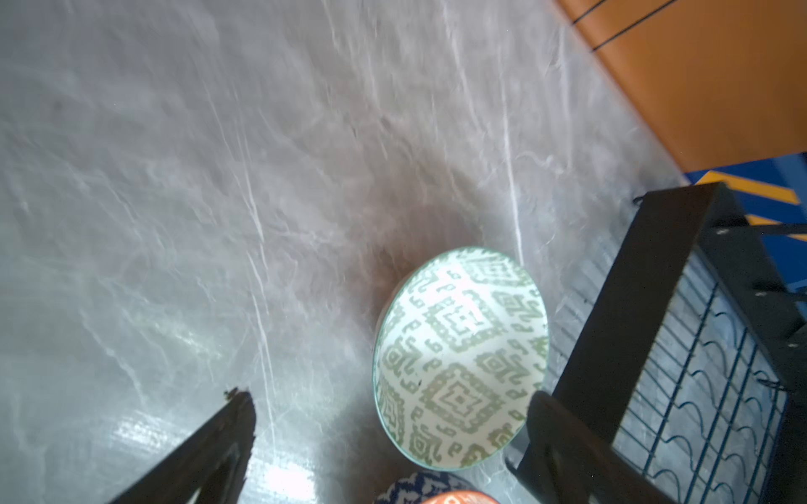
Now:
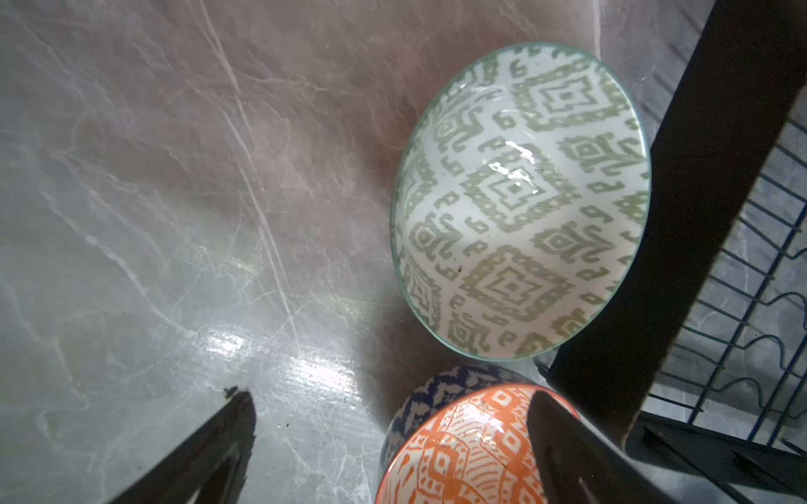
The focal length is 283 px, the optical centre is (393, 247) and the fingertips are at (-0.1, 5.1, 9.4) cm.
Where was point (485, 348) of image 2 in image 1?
[437, 459]
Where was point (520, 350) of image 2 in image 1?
[464, 459]
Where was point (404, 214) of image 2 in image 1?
[381, 340]
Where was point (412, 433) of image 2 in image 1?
out of view
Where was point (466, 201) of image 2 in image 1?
[426, 327]
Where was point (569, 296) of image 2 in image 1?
[501, 411]
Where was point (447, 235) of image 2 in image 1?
[410, 354]
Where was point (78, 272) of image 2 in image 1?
[88, 381]
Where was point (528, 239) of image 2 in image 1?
[472, 359]
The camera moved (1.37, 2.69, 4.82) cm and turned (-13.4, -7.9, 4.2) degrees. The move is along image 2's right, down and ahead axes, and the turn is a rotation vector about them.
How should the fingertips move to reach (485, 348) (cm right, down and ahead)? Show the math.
Same point in image 1: (437, 459)
Lens distortion: small, but non-square pixels can throw off triangulation
Depth ≈ 12.6 cm
Right of the camera ≈ 4.1 cm
Down from the camera ≈ 4.2 cm
From the fingertips = (right, down, depth) - fingertips = (4.1, 4.2, 12.6) - (-0.1, 5.1, 9.4) = (4.2, -0.9, 3.2) cm
Between the fingers? no
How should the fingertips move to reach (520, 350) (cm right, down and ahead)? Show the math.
Same point in image 1: (464, 459)
Lens distortion: small, but non-square pixels can throw off triangulation
Depth ≈ 13.0 cm
Right of the camera ≈ 5.8 cm
Down from the camera ≈ 4.4 cm
From the fingertips = (right, down, depth) - fingertips = (5.8, 4.4, 13.0) - (-0.1, 5.1, 9.4) = (5.9, -0.7, 3.6) cm
Between the fingers? no
